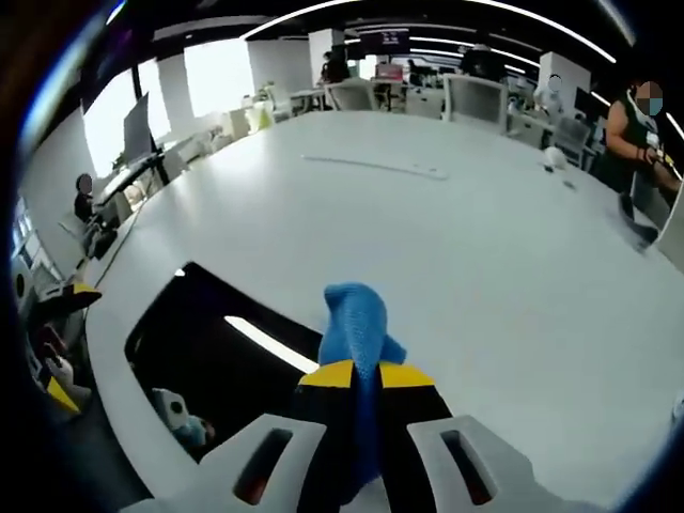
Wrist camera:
<question>For the log: distance between the surface at x=248, y=366 and the surface at x=306, y=248?</question>
<answer>Roughly 13.9 centimetres.</answer>
<question>Need depth of the surface at x=248, y=366 from the camera.</question>
<answer>Roughly 15.1 centimetres.</answer>
<question>Tell me how far into the scene the surface at x=278, y=136 sits, measured from the camera.</question>
<answer>Roughly 62.7 centimetres.</answer>
<question>I want the one farther from the camera, the surface at x=353, y=202 or the surface at x=195, y=146.</question>
<answer>The surface at x=195, y=146.</answer>
